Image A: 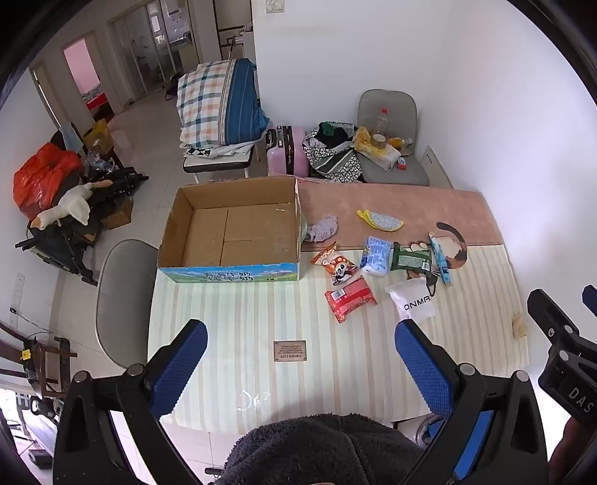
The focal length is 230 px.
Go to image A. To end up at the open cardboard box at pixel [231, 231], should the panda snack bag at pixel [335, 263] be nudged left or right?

left

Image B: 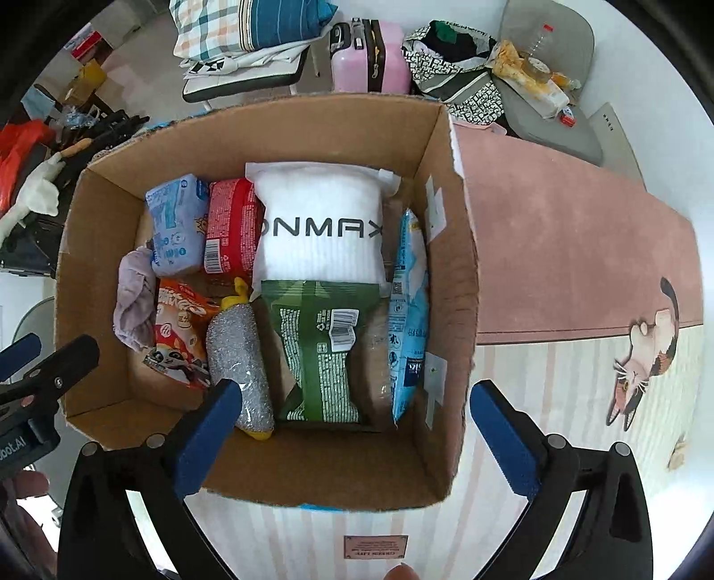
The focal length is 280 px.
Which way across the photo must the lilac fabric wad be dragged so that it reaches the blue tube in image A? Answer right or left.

right

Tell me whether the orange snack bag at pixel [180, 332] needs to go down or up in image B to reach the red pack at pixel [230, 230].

up

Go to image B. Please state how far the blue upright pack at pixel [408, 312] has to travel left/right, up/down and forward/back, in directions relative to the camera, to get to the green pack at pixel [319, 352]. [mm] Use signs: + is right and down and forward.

-62, +24, -24

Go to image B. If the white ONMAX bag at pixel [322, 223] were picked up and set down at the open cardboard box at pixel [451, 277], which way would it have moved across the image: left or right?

right

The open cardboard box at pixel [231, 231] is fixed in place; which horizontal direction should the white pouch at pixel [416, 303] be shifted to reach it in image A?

left

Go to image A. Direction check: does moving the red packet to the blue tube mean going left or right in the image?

right

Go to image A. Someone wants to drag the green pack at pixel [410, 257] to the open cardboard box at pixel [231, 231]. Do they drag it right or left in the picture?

left

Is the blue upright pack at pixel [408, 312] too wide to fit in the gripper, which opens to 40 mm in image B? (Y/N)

N

